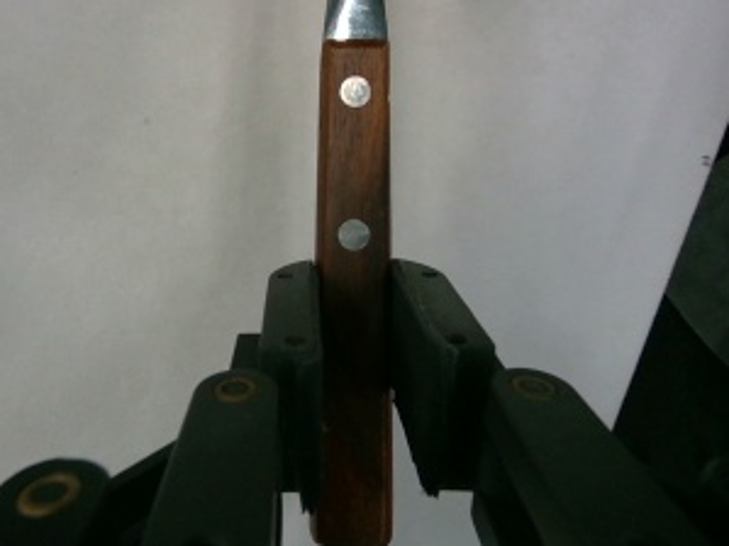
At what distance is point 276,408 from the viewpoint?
0.205ft

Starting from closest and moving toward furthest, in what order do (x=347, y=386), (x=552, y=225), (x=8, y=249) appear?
(x=347, y=386), (x=8, y=249), (x=552, y=225)

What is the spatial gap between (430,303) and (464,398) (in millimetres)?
16

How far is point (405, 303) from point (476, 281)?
6.3 cm

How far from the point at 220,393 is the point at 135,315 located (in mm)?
73

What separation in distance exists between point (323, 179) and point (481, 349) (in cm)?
3.9

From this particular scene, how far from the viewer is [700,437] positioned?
22.6 cm

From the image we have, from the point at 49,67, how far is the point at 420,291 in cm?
10.8

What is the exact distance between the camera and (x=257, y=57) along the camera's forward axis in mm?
132

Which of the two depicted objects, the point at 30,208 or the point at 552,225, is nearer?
the point at 30,208

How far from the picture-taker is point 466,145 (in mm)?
143

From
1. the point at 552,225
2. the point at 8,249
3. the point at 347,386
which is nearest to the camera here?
the point at 347,386

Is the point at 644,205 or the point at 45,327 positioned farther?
the point at 644,205

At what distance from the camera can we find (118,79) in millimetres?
125

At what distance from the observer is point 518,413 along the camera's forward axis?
6.4cm

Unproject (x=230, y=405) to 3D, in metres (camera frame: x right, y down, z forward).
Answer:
(-0.016, 0.016, 0.062)

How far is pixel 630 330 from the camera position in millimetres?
151

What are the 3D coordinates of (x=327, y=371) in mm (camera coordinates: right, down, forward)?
(-6, 17, 90)

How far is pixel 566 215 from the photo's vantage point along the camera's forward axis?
148mm

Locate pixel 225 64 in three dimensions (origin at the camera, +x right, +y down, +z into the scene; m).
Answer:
(-0.035, -0.053, 0.130)

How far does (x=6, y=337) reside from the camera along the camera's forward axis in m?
0.12

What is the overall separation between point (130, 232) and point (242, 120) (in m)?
0.04
